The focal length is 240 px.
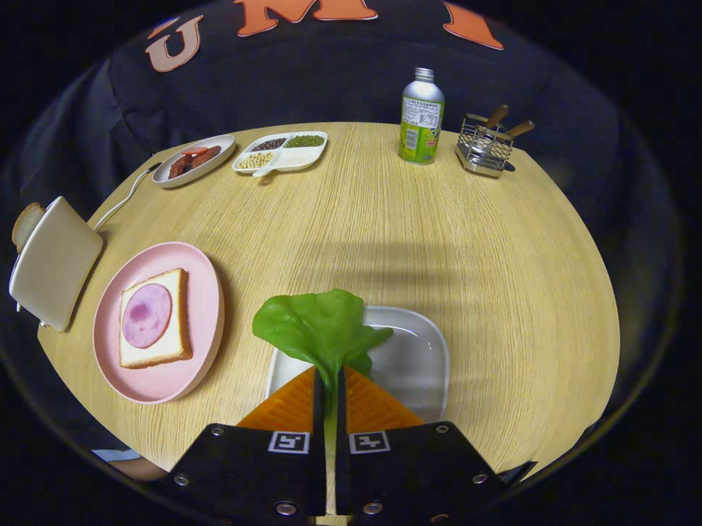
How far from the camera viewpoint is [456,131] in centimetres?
48.4

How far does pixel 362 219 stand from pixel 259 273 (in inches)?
5.34

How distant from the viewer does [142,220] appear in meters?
0.315

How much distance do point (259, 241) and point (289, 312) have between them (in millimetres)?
137

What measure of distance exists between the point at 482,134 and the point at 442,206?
169mm

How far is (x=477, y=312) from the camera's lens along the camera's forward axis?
0.202 metres

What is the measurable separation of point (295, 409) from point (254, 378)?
0.109 m

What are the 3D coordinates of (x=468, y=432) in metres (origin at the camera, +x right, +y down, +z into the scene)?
(0.105, 0.161, 0.133)

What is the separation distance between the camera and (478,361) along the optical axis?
17.3 cm

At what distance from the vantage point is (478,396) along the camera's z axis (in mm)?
153

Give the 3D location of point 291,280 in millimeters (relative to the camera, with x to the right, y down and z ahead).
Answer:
(-59, 19, 231)

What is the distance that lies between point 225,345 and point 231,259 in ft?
0.371

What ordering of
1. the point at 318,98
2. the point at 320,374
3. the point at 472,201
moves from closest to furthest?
the point at 320,374, the point at 472,201, the point at 318,98

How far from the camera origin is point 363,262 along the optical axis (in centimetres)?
24.0

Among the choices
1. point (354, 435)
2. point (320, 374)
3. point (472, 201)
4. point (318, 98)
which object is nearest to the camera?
point (354, 435)

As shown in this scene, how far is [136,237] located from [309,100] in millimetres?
559

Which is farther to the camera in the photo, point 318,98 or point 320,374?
point 318,98

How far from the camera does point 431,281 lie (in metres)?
0.224

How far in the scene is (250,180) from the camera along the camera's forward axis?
348 millimetres

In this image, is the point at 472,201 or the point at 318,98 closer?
the point at 472,201

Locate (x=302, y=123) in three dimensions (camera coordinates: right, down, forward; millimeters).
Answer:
(-127, -460, 563)

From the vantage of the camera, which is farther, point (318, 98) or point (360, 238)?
point (318, 98)

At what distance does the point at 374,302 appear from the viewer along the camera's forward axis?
213mm
